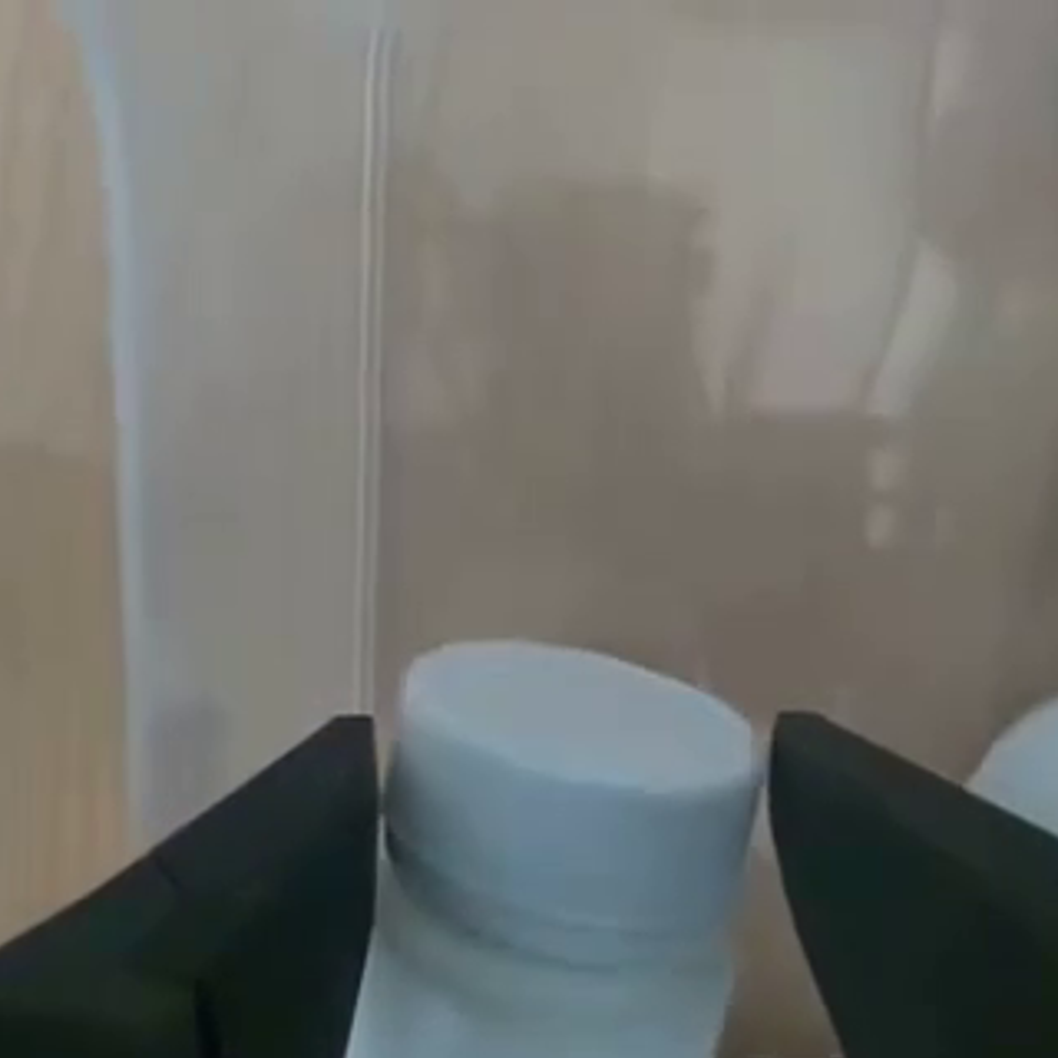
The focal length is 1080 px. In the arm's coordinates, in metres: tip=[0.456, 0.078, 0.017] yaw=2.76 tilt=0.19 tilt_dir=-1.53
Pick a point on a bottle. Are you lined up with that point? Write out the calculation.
Bottle: at (557, 877)
Where the gripper would land: (562, 777)
Error right in the image: about -0.001 m
Error up in the image: about -0.004 m
Image right, in the arm's axes = (cos(yaw), sin(yaw)) = (cos(2.76), sin(2.76)) = (-0.928, 0.372)
Image up, in the arm's axes = (-sin(yaw), cos(yaw)) = (-0.372, -0.928)
Move = error right * image right + error up * image up = -0.001 * (-0.928, 0.372) + (-0.004) * (-0.372, -0.928) = (0.002, 0.003) m
New position = tip + move = (0.456, 0.078) + (0.002, 0.003) = (0.458, 0.081) m
Length of the move = sqrt(0.002^2 + 0.003^2) = 0.004 m
Lined up (within 0.02 m)? 0.004 < 0.02, so yes
